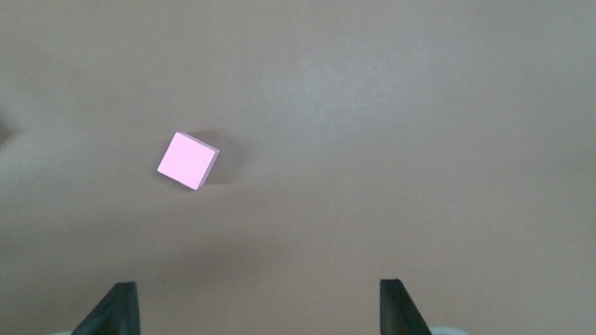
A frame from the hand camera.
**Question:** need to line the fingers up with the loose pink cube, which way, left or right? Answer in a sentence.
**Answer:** The loose pink cube is positioned to the gripper's left.

